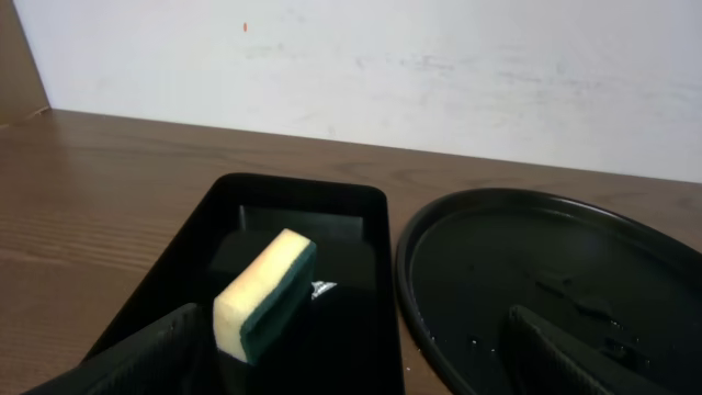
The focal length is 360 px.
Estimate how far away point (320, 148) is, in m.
0.589
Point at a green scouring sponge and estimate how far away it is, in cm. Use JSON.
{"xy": [257, 303], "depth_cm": 23.8}
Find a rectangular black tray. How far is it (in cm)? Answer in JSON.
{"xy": [342, 357], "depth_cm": 26.8}
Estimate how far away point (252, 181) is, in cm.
40.8
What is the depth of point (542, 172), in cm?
59.6
